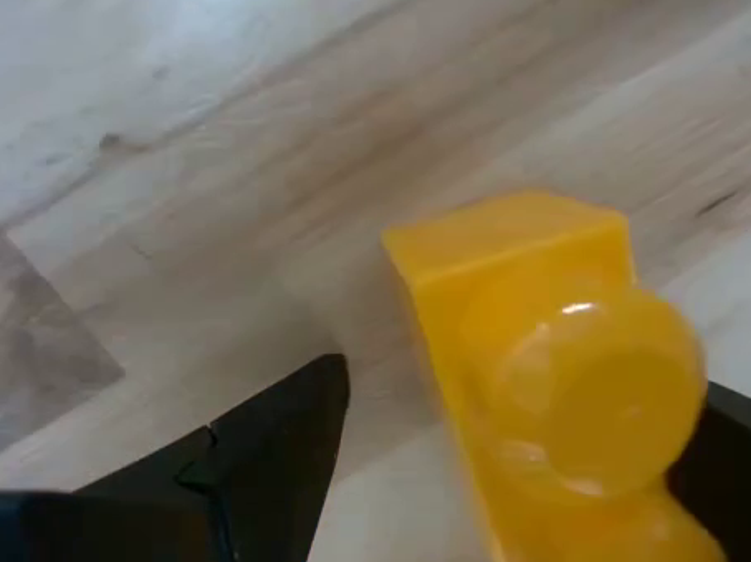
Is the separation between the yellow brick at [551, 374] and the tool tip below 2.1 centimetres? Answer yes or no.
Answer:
No
